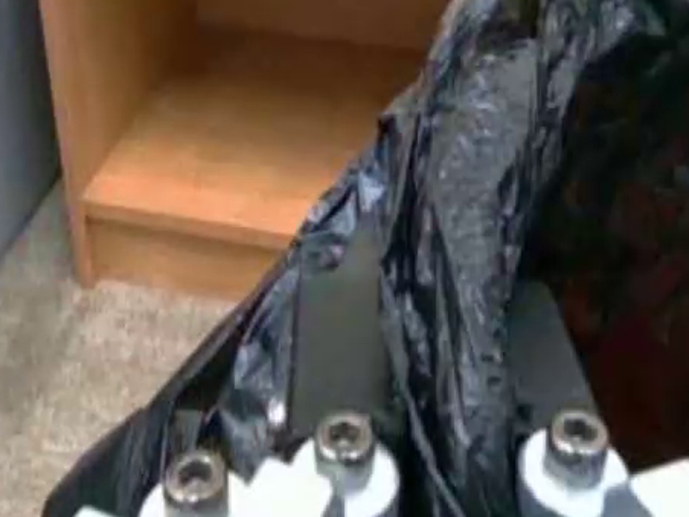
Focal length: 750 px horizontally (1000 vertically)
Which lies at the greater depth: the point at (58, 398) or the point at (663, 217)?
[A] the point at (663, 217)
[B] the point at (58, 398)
[B]
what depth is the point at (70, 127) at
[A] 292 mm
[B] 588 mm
[B]
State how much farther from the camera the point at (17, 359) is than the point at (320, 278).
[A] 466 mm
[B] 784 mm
[A]
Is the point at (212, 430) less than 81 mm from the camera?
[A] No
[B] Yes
[A]
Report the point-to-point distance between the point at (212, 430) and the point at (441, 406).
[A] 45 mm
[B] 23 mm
[A]
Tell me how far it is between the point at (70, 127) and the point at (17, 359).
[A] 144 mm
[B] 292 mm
[A]
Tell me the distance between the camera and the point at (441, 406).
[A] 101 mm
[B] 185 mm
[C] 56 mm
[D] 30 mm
[A]
